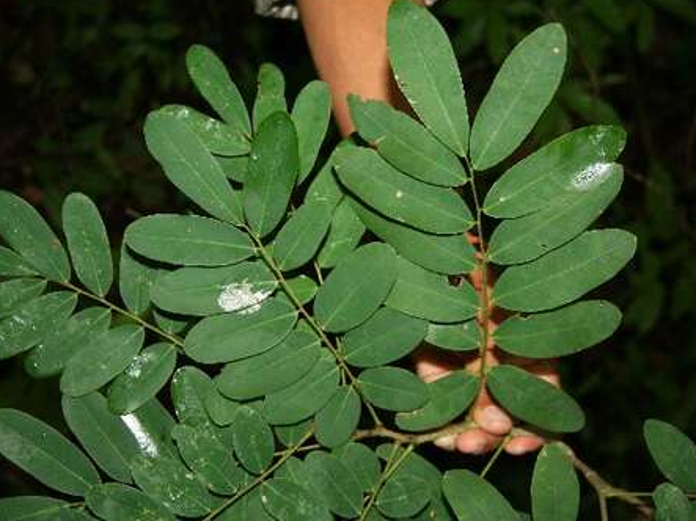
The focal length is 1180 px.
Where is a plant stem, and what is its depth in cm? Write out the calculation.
Position in the image: (311, 322)
Opposite edges: (249, 231), (380, 424)
Size in the image = sqrt((380 - 249)**2 + (424 - 231)**2) = 233 px
Actual size ~ 10.5 cm
Distance from the camera = focal length * actual size / size in the image = 1180 * 10.5 / 233 = 53.2 cm
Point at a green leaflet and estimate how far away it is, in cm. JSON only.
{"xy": [428, 72], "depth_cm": 50.6}
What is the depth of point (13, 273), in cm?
54.7
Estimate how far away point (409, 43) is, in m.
0.502
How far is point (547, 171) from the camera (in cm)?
50.9
